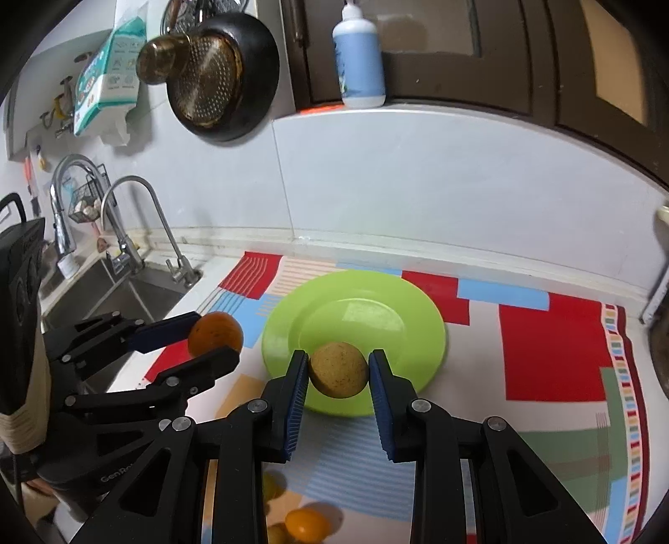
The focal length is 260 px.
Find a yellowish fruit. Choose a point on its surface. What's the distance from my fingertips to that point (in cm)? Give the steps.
Where the fingertips would meet: pixel (340, 359), depth ≈ 12.9 cm
Yellowish fruit: pixel (339, 369), depth ≈ 11.0 cm
Forward = object depth − fingertip depth = 11.0 − 12.9 = -1.9 cm
Right of the fingertips ≈ -0.1 cm
Down from the fingertips ≈ 0.0 cm
Total distance = √(forward² + right² + down²) = √((-1.9)² + (-0.1)² + 0.0²) = 1.9 cm
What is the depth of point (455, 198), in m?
0.298
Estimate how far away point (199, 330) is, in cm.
14.7
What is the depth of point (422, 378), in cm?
24.0
